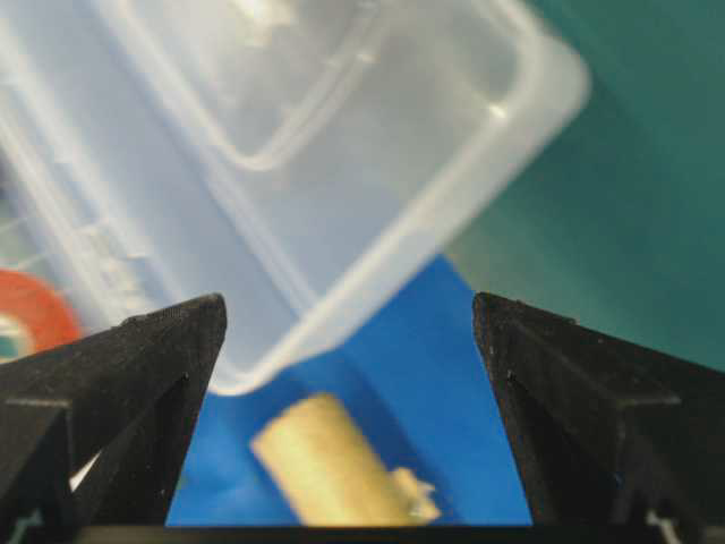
(1) How far away does the surface at column 175, row 440 sit from the point where this was shot?
Solution: The surface at column 175, row 440 is at a depth of 12.7 cm.
(2) How far away does the surface at column 623, row 512 sit from the point where this was shot?
Solution: The surface at column 623, row 512 is at a depth of 10.3 cm.
(3) How far away does the surface at column 275, row 498 sit from the point where this was shot?
Solution: The surface at column 275, row 498 is at a depth of 34.4 cm.
(4) How far away does the surface at column 210, row 22 sit from the point where this was shot?
Solution: The surface at column 210, row 22 is at a depth of 43.6 cm.
(5) How far away does the surface at column 334, row 229 sit from the point where this was shot?
Solution: The surface at column 334, row 229 is at a depth of 39.9 cm.
